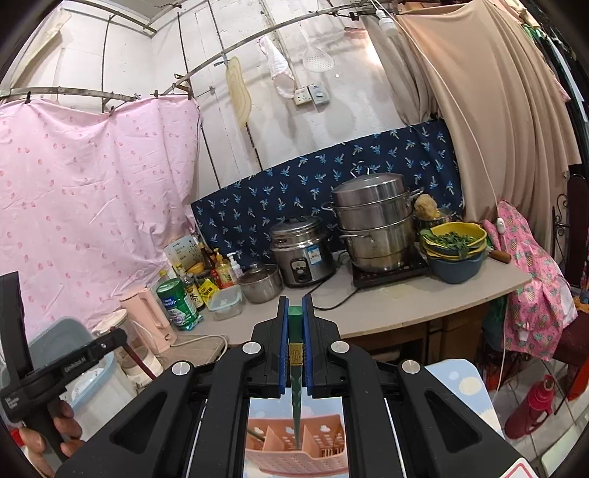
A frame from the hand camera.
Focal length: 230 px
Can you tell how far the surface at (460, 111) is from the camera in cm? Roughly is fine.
67cm.

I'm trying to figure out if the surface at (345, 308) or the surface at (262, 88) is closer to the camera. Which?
The surface at (345, 308).

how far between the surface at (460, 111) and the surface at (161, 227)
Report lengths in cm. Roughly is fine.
154cm.

